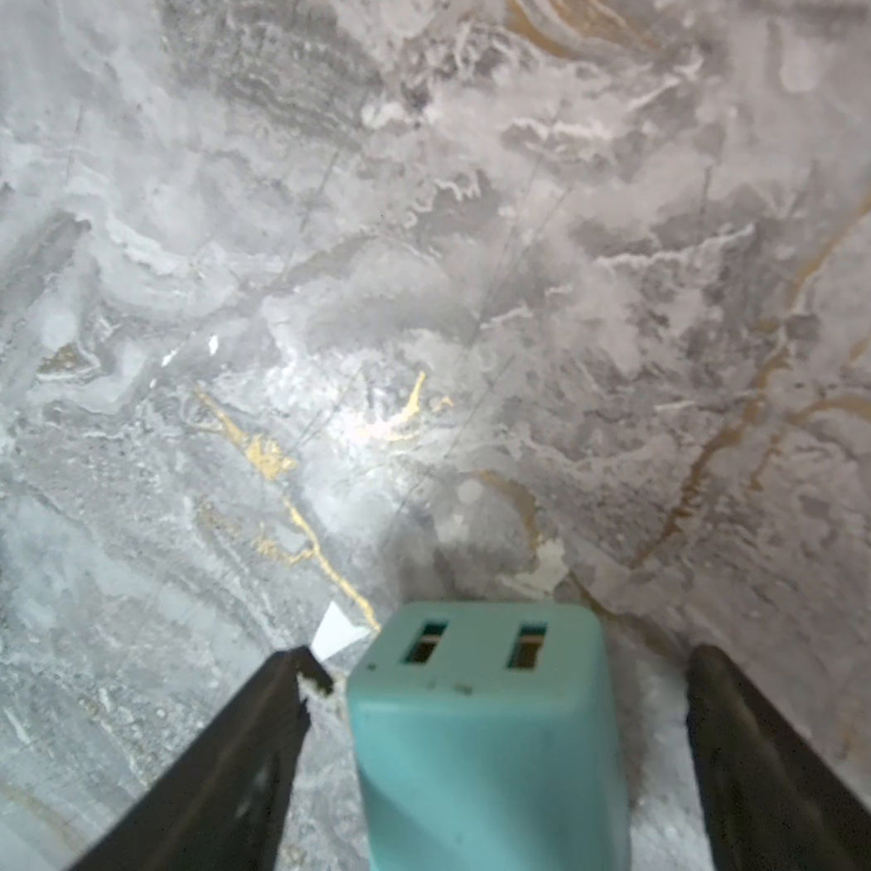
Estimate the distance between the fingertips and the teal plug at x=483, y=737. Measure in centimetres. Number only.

1.6

